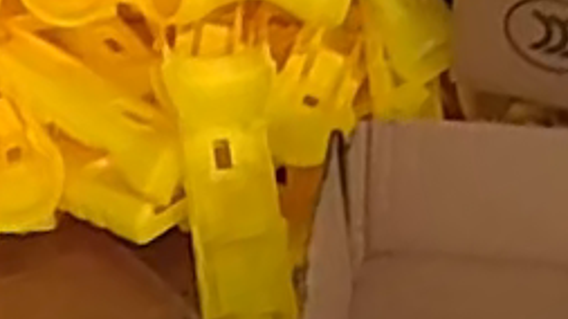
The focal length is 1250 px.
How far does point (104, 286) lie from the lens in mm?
618

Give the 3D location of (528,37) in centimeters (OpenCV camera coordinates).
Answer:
(11.0, -5.5, 55.8)

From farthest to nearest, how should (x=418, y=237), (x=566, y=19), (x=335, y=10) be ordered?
(x=335, y=10) > (x=418, y=237) > (x=566, y=19)

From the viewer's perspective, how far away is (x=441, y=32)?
0.638 meters

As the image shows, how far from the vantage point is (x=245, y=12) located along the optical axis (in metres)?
0.709

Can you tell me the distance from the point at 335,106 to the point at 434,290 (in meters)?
0.132

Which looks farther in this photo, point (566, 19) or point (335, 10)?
point (335, 10)

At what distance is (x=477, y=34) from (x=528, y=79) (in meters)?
0.051

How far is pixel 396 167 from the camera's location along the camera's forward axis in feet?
1.928

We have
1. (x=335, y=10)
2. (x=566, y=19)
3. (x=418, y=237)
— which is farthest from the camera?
(x=335, y=10)

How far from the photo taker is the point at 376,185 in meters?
0.592

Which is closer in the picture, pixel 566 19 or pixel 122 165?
pixel 566 19

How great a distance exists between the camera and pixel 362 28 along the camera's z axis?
668 millimetres

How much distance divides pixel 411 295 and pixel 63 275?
0.601 ft

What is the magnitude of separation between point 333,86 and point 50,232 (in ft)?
0.539

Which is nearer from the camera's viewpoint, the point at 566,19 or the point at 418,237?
the point at 566,19

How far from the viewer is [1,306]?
24.05 inches

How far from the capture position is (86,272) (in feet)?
2.057

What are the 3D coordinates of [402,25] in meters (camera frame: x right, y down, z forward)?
(0.061, -0.068, 0.638)

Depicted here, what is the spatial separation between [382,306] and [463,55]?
178mm

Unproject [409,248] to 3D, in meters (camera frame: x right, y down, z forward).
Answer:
(0.060, 0.042, 0.595)

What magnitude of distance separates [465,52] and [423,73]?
0.142ft

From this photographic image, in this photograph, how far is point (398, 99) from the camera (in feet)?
2.121
